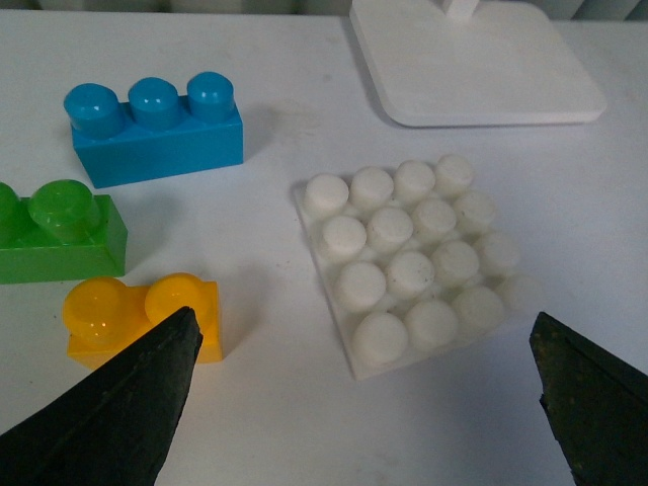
**Question:** If the image is split into two equal columns numbered 0 and 1 from the left, which holds the small glossy yellow-orange two-stud block near (143, 320), column 1 or column 0?
**Answer:** column 0

**Question:** If pixel rows were numbered from the bottom of the photo upward, which of the green two-stud brick near (62, 232) or the blue three-stud brick near (153, 127) would sit on a lower-numbered row?
**Answer:** the green two-stud brick

